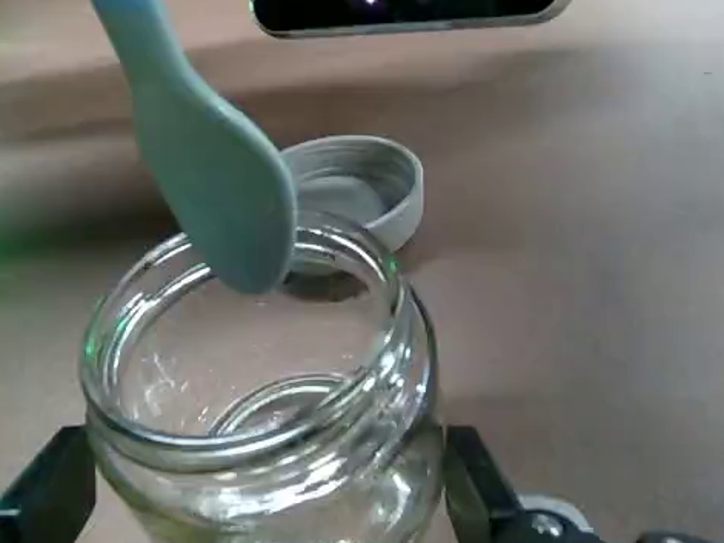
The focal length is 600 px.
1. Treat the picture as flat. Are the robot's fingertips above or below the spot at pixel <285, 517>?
In the picture, the robot's fingertips are above the spot at pixel <285, 517>.
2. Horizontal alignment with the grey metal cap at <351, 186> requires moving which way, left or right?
Confirmed: right.
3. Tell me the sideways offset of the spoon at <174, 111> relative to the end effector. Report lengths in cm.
Estimate: 1.8cm to the left.
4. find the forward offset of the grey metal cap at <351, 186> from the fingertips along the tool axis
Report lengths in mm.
134mm in the pointing direction.
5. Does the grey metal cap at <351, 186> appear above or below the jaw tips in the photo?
In the photo, the grey metal cap at <351, 186> is above the jaw tips.
